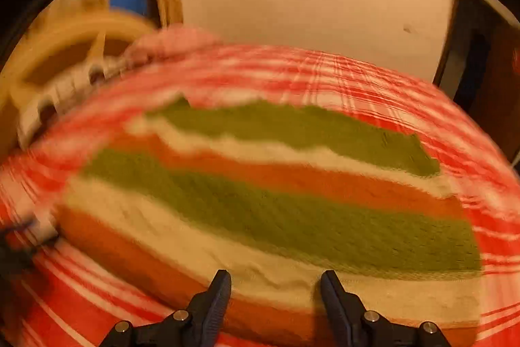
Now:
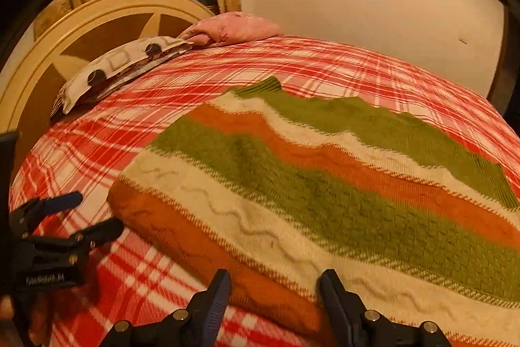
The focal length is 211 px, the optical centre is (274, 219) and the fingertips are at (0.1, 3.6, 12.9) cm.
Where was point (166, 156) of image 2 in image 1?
[96, 182]
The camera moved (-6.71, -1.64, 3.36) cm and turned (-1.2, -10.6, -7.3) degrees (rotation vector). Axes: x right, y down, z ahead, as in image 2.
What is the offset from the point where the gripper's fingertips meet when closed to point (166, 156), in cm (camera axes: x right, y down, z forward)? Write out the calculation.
Match in image 1: (96, 182)
Lens distortion: too large to triangulate
Depth by eye ≈ 15.5 cm
Right of the camera ≈ -9.0 cm
Down from the camera ≈ -5.3 cm
From the fingertips = (right, down, depth) - fingertips = (-9.0, -5.3, 15.5) - (0.1, 3.6, 12.9) = (-9.1, -8.9, 2.6) cm
Between the fingers? no
